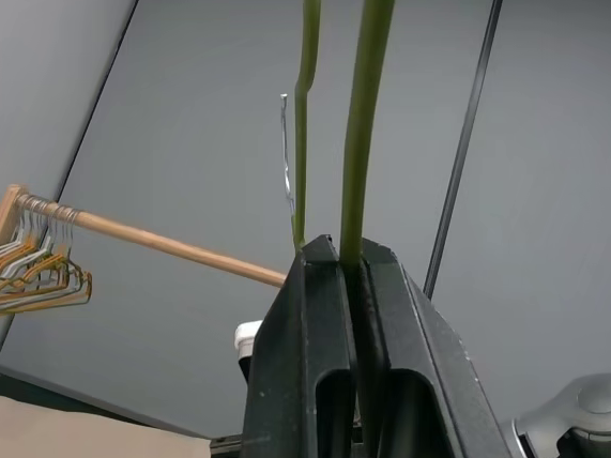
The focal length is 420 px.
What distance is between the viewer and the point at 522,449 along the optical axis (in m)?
0.313

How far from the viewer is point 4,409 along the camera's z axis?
23.63 inches

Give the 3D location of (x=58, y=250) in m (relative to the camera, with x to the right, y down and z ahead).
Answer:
(-0.424, 0.038, 0.709)

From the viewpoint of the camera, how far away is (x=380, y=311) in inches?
2.75

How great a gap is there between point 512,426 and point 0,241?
0.757m

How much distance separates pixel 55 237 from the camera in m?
0.710

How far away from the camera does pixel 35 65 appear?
40.62 inches

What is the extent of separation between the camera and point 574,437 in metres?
0.301

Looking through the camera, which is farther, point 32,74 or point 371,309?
point 32,74

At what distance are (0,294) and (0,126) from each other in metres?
0.579

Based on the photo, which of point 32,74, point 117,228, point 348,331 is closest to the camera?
point 348,331

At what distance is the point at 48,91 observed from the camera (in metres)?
1.114

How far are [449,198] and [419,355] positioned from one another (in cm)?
136.8

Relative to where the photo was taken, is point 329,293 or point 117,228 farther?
point 117,228

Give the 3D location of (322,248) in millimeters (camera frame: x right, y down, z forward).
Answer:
(3, 4, 84)

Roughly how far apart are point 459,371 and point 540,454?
31.8 centimetres

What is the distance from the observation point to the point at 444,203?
1355mm

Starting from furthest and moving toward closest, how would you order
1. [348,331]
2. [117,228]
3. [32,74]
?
[32,74], [117,228], [348,331]

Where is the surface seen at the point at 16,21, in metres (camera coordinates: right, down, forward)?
(-0.659, -0.473, 0.933)

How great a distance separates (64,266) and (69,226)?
0.081 m

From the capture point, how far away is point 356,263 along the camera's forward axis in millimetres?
82

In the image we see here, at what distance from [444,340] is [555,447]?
314 millimetres
